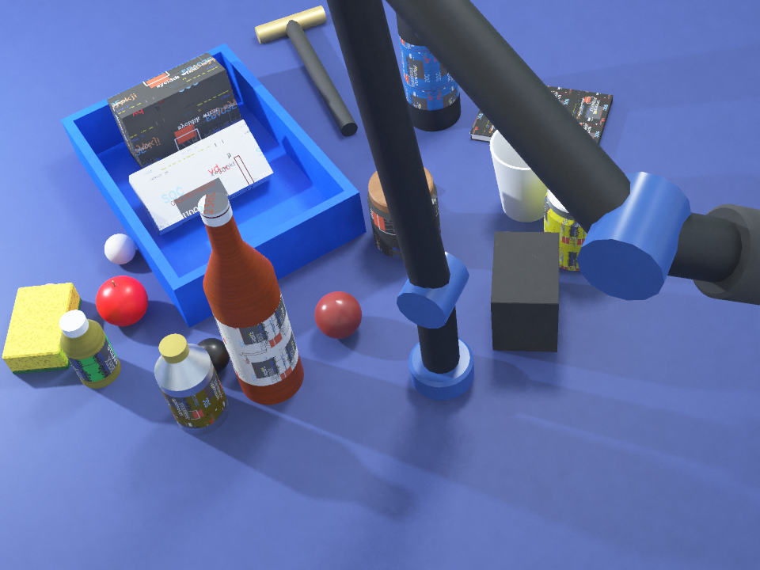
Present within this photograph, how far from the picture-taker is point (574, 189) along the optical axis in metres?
0.668

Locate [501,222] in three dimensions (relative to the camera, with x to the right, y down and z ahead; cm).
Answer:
(15.7, -8.0, 135.5)

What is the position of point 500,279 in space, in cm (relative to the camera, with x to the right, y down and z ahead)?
(13.6, -0.6, 117.8)

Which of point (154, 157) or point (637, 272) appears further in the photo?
point (154, 157)

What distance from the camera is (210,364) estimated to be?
1148 mm

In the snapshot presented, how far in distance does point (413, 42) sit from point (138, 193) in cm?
41.0

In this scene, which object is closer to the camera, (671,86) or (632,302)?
(632,302)

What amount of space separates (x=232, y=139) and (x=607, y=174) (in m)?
0.825

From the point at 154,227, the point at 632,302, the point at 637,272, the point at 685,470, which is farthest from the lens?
the point at 154,227

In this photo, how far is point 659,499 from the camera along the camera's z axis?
1092 millimetres

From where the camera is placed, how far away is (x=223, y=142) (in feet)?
4.599

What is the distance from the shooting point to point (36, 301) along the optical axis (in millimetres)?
1309

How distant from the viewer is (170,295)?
131.0cm

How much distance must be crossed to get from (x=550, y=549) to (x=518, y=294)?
10.86 inches

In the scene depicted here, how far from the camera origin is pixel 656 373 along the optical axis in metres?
1.188

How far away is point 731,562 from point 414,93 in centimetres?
72.9

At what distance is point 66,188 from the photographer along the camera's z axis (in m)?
1.484
